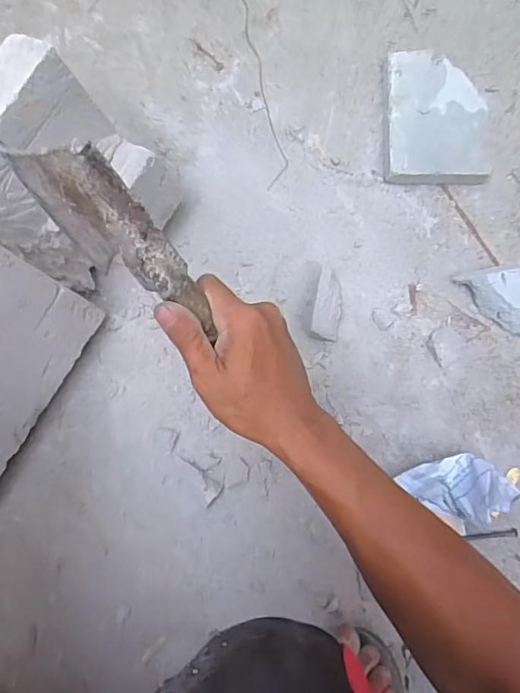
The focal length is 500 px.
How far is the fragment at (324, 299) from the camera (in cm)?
56.7
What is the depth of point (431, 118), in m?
0.580
